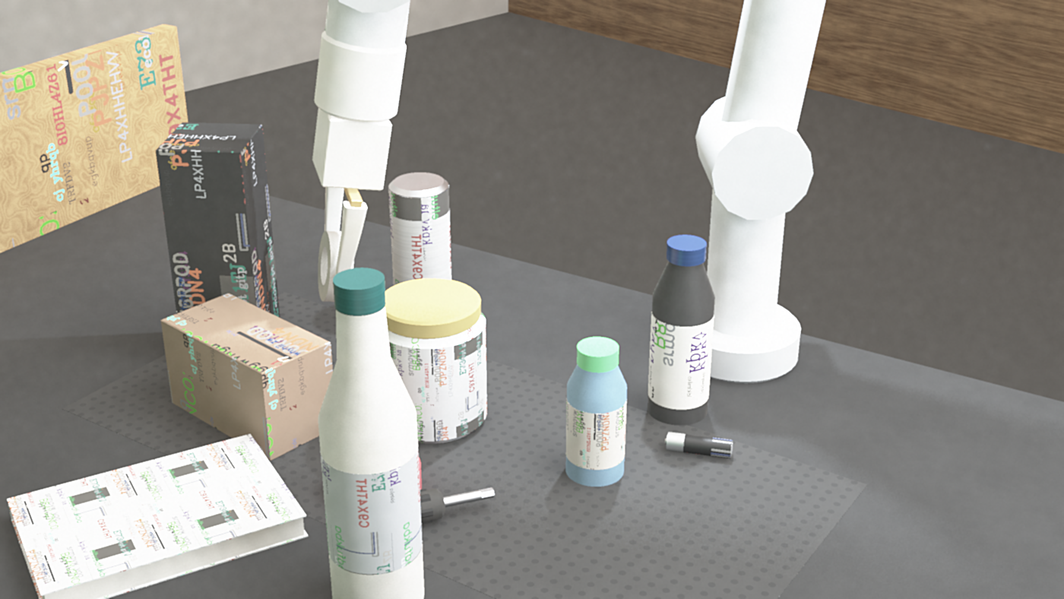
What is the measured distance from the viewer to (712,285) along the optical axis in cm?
113.4

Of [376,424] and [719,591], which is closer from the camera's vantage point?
[376,424]

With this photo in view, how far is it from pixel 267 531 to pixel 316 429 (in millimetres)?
143

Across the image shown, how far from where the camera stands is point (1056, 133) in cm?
367.4

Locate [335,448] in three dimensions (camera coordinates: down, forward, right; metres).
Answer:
(0.089, 0.804, -0.118)

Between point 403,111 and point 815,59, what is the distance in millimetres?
1281

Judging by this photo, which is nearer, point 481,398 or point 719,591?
point 719,591

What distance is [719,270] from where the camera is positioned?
3.681ft

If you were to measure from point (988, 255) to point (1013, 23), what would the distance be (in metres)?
0.918

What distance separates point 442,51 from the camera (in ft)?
15.039

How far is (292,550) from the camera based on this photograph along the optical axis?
928mm

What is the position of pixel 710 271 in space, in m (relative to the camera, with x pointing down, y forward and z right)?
(-0.023, 1.135, 0.151)

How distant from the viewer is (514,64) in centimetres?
444.6

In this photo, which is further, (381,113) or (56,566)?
(381,113)

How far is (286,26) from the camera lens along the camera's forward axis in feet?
14.333

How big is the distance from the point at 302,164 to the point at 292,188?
0.563ft

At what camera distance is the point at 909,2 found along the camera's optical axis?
152.22 inches
